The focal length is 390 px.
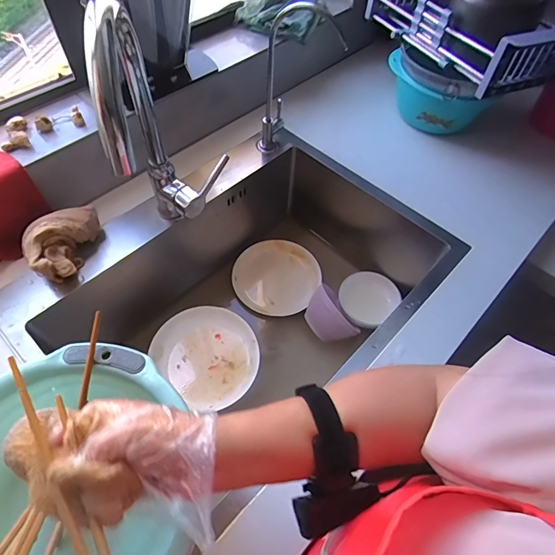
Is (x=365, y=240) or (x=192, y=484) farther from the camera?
(x=365, y=240)

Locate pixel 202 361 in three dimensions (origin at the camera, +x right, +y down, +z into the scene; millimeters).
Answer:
(-130, 145, 671)

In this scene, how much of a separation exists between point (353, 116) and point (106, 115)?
0.921 m

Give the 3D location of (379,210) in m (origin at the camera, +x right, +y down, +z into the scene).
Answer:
(0.187, -0.122, 0.705)

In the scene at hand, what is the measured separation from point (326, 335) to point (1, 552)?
522 mm

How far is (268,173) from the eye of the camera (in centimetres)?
84.5

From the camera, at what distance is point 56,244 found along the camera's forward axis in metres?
0.549

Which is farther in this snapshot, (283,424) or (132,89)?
(132,89)

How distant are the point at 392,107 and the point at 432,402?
2.595ft

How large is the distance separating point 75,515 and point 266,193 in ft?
2.363

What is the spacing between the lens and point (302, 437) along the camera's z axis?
1.000ft

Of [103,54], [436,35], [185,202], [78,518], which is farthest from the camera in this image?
[436,35]

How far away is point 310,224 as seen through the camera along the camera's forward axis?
0.877 metres

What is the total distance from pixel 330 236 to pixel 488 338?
1.242 ft

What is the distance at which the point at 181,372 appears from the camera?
658mm

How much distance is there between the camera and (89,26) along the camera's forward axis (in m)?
0.308

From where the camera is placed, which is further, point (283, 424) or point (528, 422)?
point (283, 424)

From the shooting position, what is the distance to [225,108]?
72.4 cm

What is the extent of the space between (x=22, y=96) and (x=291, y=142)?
45.1cm

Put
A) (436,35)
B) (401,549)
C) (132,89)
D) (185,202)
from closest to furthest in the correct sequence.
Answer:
(401,549) < (132,89) < (185,202) < (436,35)

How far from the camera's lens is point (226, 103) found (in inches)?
28.26

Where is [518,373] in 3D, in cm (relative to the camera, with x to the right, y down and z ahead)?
(16.9, 6.8, 27.2)

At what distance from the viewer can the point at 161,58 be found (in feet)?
2.059
